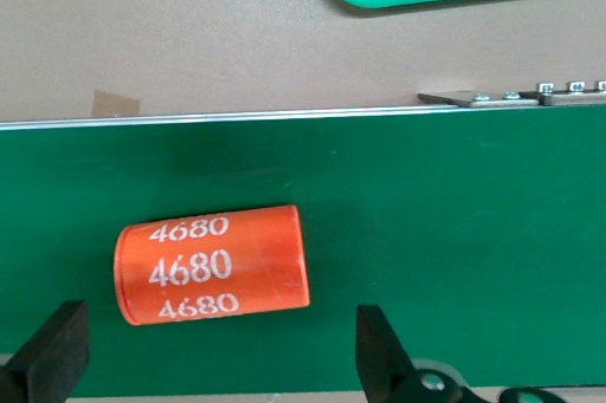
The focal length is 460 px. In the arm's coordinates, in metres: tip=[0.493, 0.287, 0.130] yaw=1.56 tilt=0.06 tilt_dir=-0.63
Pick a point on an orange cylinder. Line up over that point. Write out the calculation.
Orange cylinder: pixel (213, 264)
Going straight down, the gripper lands at: (233, 279)
Gap right in the image ≈ -0.008 m
Gap up in the image ≈ 0.006 m
Image right, in the arm's axes = (cos(yaw), sin(yaw)) = (cos(1.56), sin(1.56)) = (0.011, 1.000)
Image up, in the arm's axes = (-sin(yaw), cos(yaw)) = (-1.000, 0.011)
Move = gap right · image right + gap up · image up = -0.008 · (0.011, 1.000) + 0.006 · (-1.000, 0.011) = (-0.006, -0.008) m
Target = tip + move = (0.493, 0.287) + (-0.006, -0.008) = (0.487, 0.279) m
Length of the move = √((-0.006)² + (-0.008)²) = 0.010 m
Lined up before moving (within 0.02 m)? 0.010 < 0.02, so yes
